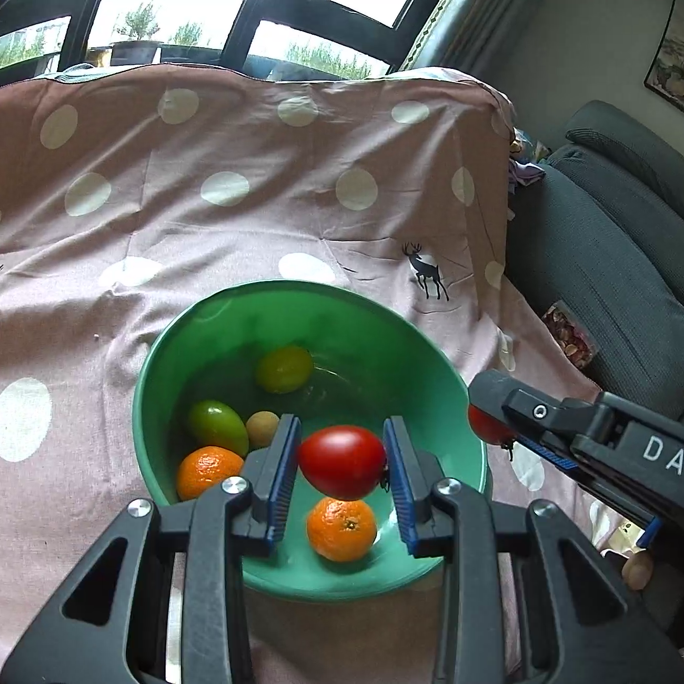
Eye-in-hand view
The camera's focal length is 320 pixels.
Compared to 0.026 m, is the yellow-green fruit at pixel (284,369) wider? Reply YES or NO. YES
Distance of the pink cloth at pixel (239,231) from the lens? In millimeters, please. Close to 367 mm.
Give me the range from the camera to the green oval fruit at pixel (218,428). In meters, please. It's roughly 0.181 m from the lens.
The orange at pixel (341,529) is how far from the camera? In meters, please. Somewhere near 0.159 m.
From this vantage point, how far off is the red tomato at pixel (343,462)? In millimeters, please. It's about 99 mm away.
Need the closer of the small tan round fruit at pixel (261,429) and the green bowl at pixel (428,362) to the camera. The nearer one is the small tan round fruit.
